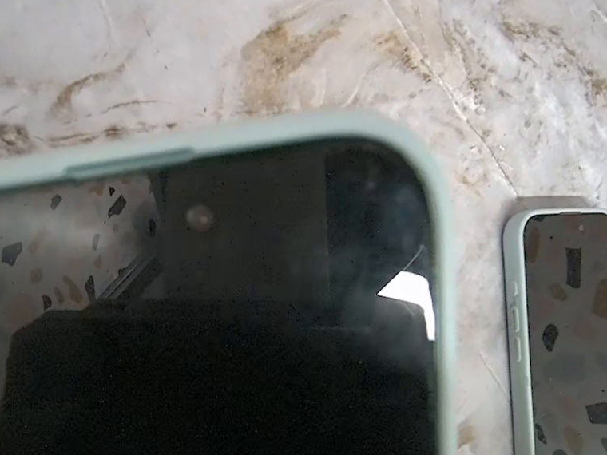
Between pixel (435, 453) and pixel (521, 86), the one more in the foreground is pixel (435, 453).
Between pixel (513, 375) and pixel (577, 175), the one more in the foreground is pixel (513, 375).
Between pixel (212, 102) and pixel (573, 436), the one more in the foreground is pixel (212, 102).
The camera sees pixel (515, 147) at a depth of 30.1 cm.
